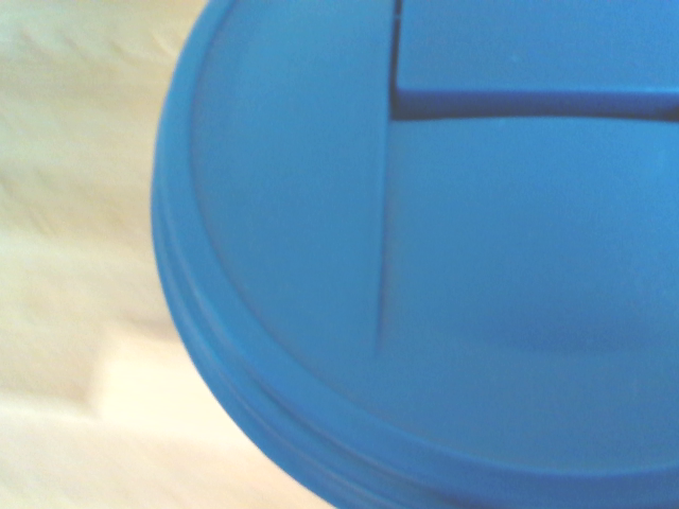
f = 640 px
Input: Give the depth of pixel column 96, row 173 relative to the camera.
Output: 464 millimetres.
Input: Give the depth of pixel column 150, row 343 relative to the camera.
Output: 402 millimetres.
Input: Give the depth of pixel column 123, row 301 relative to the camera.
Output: 416 millimetres.
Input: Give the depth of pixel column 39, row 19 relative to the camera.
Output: 536 millimetres.
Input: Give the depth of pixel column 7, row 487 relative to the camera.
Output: 365 millimetres.
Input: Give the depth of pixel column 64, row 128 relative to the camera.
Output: 483 millimetres.
